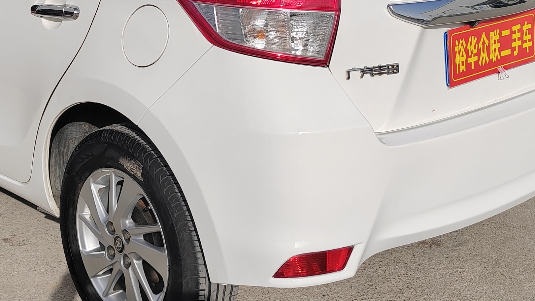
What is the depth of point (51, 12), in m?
2.531
